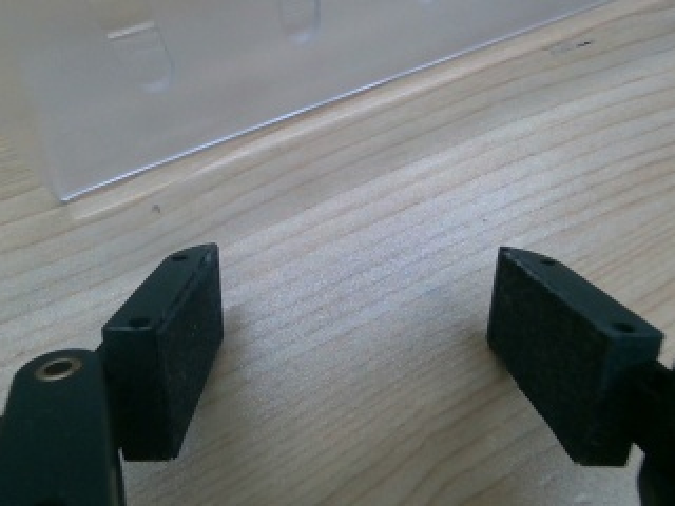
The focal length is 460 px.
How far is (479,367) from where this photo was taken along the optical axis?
105 mm

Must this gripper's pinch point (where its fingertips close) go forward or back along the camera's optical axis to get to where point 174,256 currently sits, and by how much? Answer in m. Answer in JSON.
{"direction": "back", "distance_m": 0.029}

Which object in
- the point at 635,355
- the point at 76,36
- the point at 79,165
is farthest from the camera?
the point at 79,165

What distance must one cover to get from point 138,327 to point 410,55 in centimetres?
12.2

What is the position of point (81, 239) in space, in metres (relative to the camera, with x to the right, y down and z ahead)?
(-0.068, -0.004, 0.116)

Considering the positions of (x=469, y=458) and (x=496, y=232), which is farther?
(x=496, y=232)

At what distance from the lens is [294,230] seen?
12.1 centimetres

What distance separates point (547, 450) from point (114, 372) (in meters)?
0.086

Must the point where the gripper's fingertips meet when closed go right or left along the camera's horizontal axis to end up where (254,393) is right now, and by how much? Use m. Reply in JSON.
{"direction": "left", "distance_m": 0.022}

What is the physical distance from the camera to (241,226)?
12.0 centimetres

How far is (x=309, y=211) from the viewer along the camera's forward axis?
0.406ft

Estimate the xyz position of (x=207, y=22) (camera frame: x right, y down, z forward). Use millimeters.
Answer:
(-30, -53, 103)

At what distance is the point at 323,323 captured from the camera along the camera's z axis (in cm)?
10.8

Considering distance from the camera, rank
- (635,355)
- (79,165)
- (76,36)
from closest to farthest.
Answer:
1. (635,355)
2. (76,36)
3. (79,165)

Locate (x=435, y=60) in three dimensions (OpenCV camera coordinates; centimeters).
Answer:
(3.2, -6.4, 15.3)

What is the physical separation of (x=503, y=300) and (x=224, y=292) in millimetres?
64

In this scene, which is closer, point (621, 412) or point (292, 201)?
point (621, 412)

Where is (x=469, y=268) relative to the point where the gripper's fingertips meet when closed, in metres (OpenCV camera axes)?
(0.030, -0.002, 0.005)

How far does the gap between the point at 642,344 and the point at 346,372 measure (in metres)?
0.058

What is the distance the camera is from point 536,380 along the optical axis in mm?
78

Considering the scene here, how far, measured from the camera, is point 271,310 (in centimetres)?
10.9

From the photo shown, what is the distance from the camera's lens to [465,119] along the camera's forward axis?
0.144 metres

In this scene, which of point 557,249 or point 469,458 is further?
point 557,249

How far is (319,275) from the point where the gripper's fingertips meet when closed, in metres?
0.008

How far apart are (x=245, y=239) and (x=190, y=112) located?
0.038 m

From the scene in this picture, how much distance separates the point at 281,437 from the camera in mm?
95

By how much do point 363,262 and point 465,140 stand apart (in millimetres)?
53
